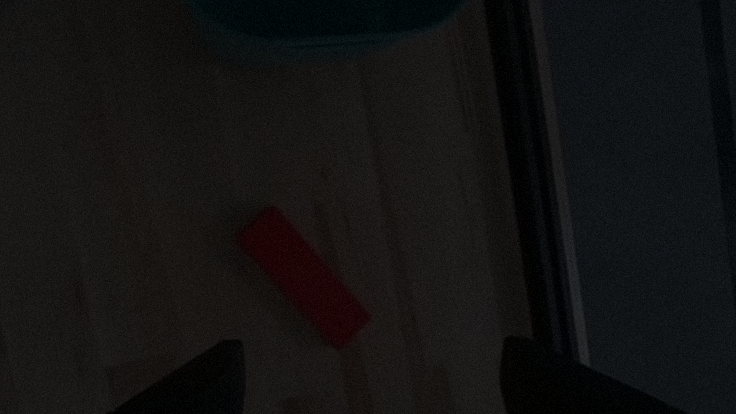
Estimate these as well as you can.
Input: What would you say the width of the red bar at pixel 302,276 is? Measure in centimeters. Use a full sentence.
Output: From the image, the width of the red bar at pixel 302,276 is estimated at 3.0 cm.
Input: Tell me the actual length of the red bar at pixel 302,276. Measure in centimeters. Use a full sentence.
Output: In real life, the red bar at pixel 302,276 is about 9.3 cm long.
